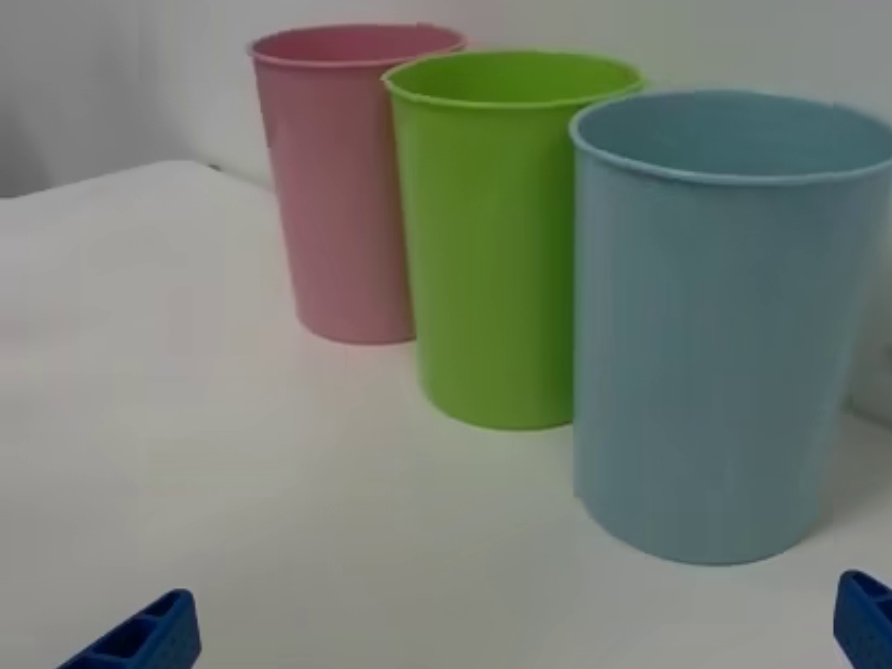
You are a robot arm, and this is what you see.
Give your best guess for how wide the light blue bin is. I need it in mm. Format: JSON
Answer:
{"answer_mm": 140}
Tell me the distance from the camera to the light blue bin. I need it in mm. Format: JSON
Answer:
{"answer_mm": 381}
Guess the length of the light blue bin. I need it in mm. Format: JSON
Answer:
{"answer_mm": 265}
